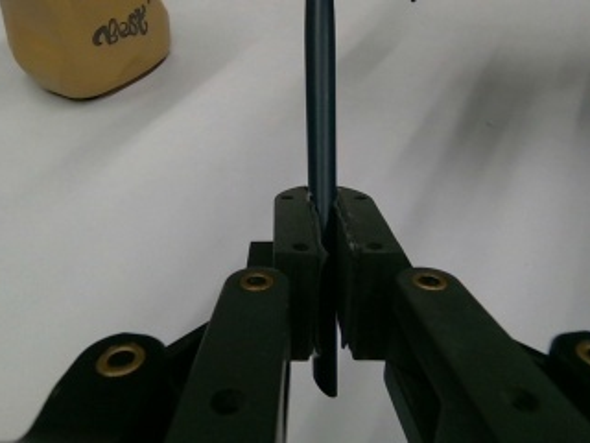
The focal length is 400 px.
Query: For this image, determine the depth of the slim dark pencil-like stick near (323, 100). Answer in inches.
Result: 3.6 in
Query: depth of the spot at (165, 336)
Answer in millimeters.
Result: 143 mm
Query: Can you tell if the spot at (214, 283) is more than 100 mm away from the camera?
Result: yes
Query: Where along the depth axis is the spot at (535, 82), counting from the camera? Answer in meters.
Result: 0.252 m
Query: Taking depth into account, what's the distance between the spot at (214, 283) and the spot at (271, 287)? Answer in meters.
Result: 0.092 m
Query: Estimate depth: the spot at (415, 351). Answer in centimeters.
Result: 6.6 cm
